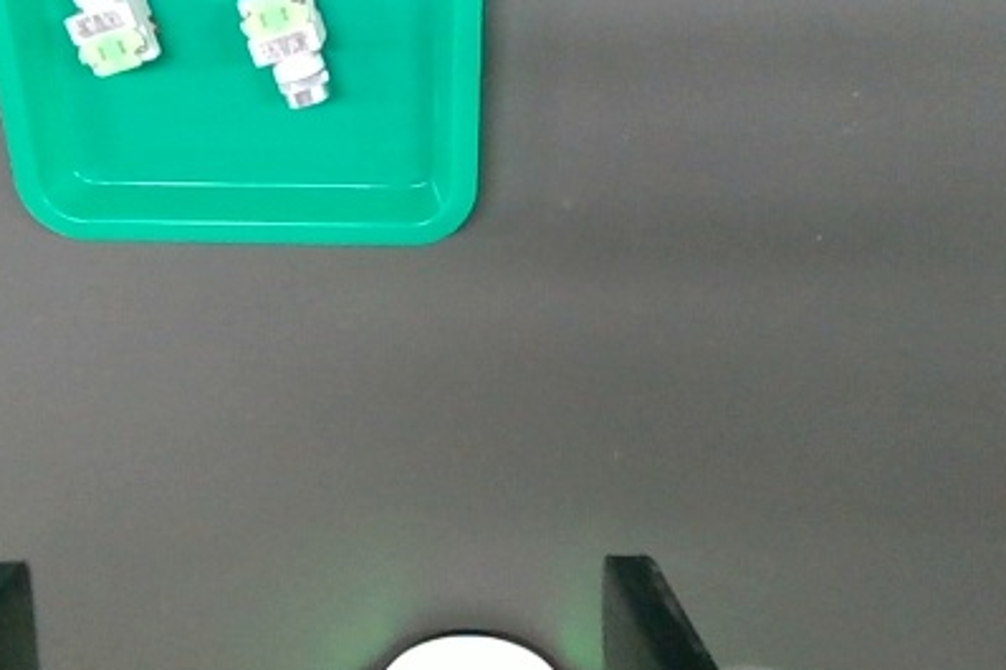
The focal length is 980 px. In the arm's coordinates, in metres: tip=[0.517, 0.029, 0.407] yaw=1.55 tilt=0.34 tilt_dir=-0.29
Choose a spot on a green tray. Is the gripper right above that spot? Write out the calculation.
Green tray: pixel (226, 203)
Spot straight below the gripper: (432, 66)
Error right in the picture ≈ -0.120 m
Error up in the picture ≈ -0.081 m
Picture right, in the arm's axes = (cos(yaw), sin(yaw)) = (cos(1.55), sin(1.55)) = (0.021, 1.000)
Picture up, in the arm's axes = (-sin(yaw), cos(yaw)) = (-1.000, 0.021)
Move = error right × picture right + error up × picture up = -0.120 × (0.021, 1.000) + (-0.081) × (-1.000, 0.021) = (0.078, -0.122) m
New position = tip + move = (0.517, 0.029) + (0.078, -0.122) = (0.595, -0.093) m
Length of the move = √(0.078² + (-0.122)²) = 0.145 m
Lined up (within 0.02 m)? 0.145 ≥ 0.02, so no
